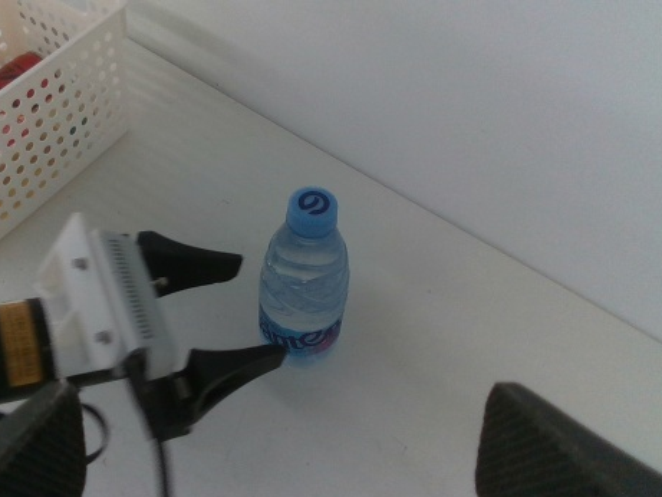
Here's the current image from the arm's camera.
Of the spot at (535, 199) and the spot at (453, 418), the spot at (535, 199) is higher.
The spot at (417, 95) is 117 mm above the tabletop.
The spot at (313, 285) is 123 mm above the tabletop.
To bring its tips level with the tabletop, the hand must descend 360 mm.
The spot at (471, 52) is 179 mm above the tabletop.
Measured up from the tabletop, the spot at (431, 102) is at 118 mm.
